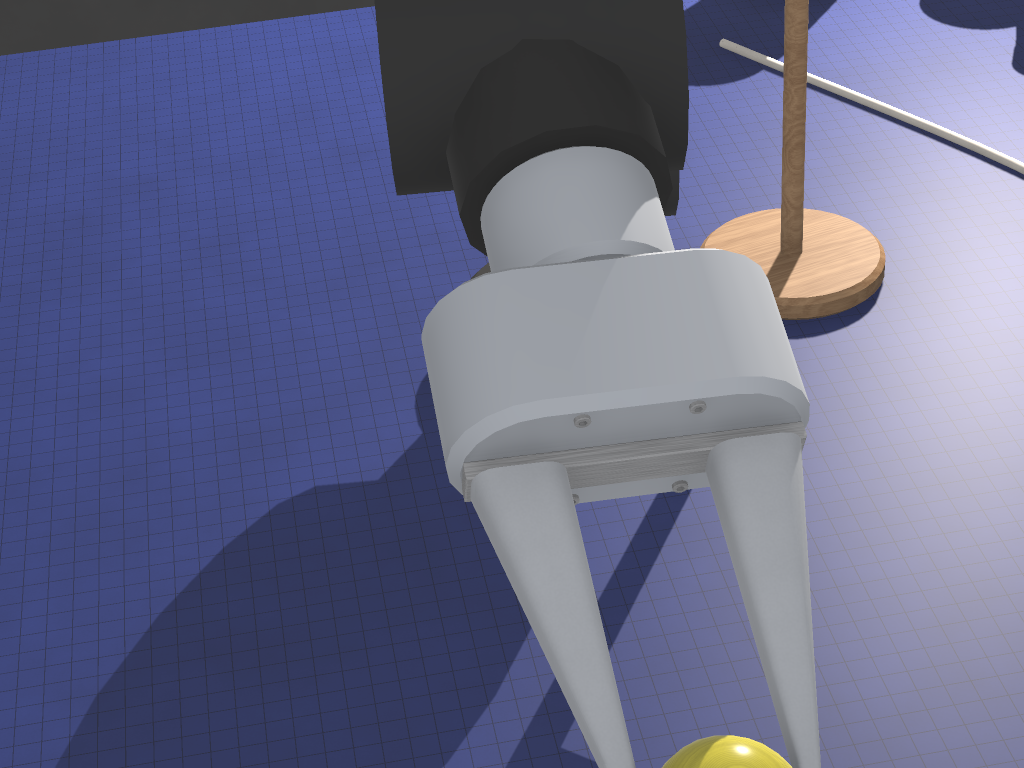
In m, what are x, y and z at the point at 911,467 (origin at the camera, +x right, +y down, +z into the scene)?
(0.190, 0.040, 0.895)

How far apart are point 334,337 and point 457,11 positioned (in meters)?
0.432

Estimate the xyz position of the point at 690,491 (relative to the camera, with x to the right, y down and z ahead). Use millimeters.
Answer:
(85, 51, 891)

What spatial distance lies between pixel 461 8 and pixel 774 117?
62.2 centimetres

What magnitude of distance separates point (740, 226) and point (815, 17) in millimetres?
320

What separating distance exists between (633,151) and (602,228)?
0.138 ft

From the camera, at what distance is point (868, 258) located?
102.7 cm

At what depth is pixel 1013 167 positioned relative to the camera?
112.2cm

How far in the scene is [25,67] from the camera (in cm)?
134.1

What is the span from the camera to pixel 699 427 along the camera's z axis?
0.552 m

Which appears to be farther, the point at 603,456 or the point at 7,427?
the point at 7,427

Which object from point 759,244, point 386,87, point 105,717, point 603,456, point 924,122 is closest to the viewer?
point 603,456

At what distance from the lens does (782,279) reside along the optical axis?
1015 mm

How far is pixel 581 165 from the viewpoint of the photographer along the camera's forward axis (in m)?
0.584

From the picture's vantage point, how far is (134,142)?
123.2cm

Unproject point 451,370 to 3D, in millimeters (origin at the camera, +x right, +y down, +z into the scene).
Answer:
(-18, -4, 551)

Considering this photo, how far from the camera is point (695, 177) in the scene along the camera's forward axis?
1143 millimetres

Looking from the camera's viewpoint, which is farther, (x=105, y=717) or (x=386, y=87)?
(x=105, y=717)

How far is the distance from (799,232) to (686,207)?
0.346ft

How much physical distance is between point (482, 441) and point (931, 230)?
600 mm

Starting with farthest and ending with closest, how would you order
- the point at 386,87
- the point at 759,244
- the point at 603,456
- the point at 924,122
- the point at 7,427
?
the point at 924,122 → the point at 759,244 → the point at 7,427 → the point at 386,87 → the point at 603,456

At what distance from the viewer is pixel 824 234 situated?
1.051 m
